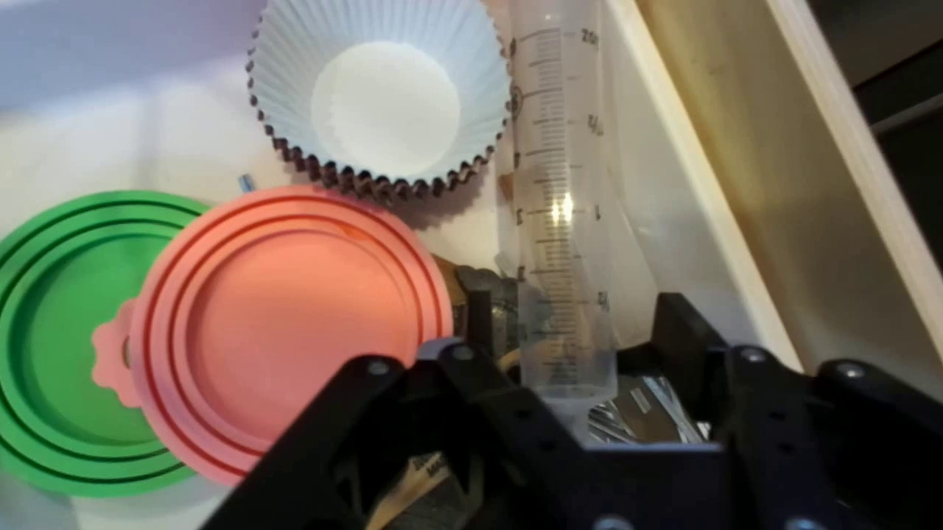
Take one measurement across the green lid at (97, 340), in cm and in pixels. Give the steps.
True span ≈ 8.9 cm
Endpoints: (89, 496), (106, 192)
Apparent span = √((106 - 89)² + (496 - 192)²) = 304 px
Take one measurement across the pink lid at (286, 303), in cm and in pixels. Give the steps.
True span ≈ 9.4 cm
Endpoints: (133, 407), (404, 223)
Apparent span = √((404 - 133)² + (407 - 223)²) = 328 px
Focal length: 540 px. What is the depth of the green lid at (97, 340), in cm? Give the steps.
Distance = focal length × true span / apparent span = 540 × 8.9 / 304 = 15.8 cm
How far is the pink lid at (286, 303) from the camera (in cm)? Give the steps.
Distance = focal length × true span / apparent span = 540 × 9.4 / 328 = 15.5 cm
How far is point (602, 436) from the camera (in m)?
0.190
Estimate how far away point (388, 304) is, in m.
0.171
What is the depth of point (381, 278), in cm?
17.3
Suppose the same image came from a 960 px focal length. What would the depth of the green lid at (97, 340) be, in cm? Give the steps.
Distance = focal length × true span / apparent span = 960 × 8.9 / 304 = 28.1 cm
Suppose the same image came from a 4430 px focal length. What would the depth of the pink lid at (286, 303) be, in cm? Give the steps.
Distance = focal length × true span / apparent span = 4430 × 9.4 / 328 = 127.0 cm
